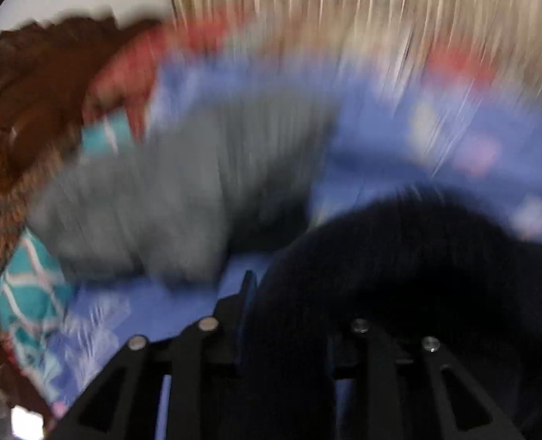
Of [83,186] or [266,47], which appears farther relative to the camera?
[266,47]

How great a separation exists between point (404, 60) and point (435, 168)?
0.28m

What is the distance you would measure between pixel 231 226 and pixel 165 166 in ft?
0.37

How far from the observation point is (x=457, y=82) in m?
0.36

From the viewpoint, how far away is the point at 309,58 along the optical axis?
0.42 m

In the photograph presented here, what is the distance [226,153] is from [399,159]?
28.9 cm

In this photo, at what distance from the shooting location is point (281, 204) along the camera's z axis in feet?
0.93

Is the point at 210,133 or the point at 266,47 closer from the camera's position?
the point at 210,133

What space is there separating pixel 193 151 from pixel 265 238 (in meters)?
0.14

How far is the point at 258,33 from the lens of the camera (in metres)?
0.48

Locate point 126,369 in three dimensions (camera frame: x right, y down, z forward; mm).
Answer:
(-48, 48, 56)

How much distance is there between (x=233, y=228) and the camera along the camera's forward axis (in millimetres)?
266

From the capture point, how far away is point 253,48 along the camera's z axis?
1.533 ft

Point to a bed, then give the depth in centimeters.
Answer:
[414, 145], 35.7 centimeters

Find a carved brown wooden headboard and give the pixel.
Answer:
(21, 107)

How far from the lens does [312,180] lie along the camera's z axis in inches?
11.68

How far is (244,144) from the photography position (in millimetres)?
257

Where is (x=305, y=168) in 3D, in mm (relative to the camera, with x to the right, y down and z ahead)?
(40, -61, 274)

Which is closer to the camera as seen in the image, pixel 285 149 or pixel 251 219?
pixel 285 149
